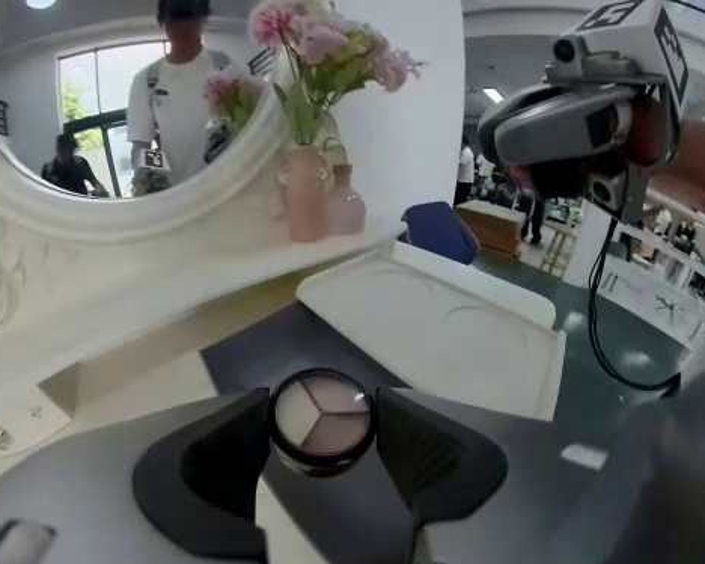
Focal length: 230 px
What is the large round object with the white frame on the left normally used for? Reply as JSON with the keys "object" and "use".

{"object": "mirror", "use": "looking at your reflection"}

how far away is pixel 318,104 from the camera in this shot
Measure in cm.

21.7 centimetres

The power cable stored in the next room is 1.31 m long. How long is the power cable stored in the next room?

The power cable stored in the next room is 1.31 m long.

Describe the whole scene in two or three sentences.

A gripper holds a small round compact with three sections of powder above a pale dressing table. Behind it are a white-framed mirror showing a person's reflection, pink vases with artificial-looking flowers, and a white tray-like panel. At the upper right is another handheld device with cameras and a patterned marker, with more people in the background.

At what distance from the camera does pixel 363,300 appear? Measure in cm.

23.5 centimetres

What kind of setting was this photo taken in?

It was taken indoors, at a pale dressing table in a large room with other people around.

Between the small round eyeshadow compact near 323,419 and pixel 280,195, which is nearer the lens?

The small round eyeshadow compact near 323,419

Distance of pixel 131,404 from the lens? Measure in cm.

15.9 centimetres

